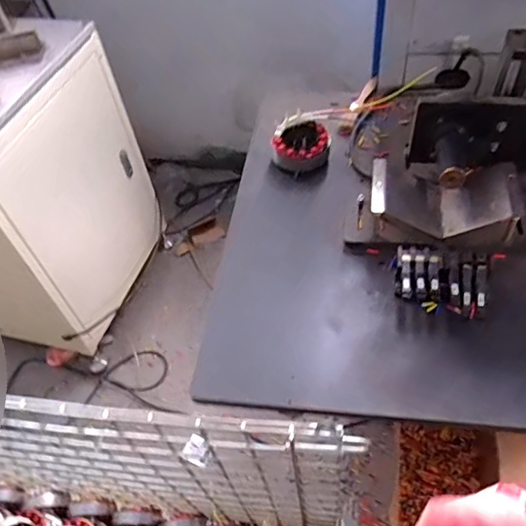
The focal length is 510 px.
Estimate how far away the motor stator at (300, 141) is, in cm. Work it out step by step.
Edge pixels: (299, 115), (299, 175)
Actual span ≈ 9.3 cm
Apparent span = 175 − 115 = 60 px
Depth = focal length × actual span / apparent span = 510 × 9.3 / 60 = 79.0 cm
